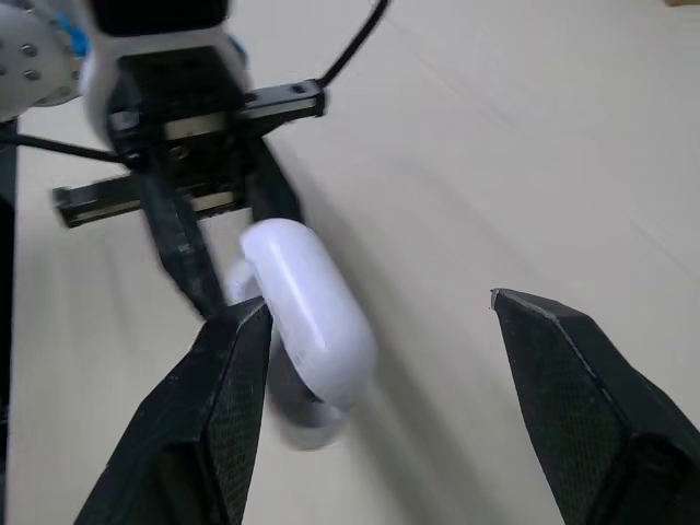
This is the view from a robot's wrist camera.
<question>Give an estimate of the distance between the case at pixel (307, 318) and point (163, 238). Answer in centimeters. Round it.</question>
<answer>7 centimeters</answer>
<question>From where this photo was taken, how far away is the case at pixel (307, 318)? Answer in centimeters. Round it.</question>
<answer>Looks like 9 centimeters.</answer>
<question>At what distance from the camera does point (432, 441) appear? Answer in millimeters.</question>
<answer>That's 217 millimeters.</answer>
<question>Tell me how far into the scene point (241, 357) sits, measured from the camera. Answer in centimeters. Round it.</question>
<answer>Approximately 7 centimeters.</answer>
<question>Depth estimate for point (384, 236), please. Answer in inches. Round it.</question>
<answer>It's 12 inches away.</answer>
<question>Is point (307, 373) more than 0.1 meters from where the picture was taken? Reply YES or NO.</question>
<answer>NO</answer>
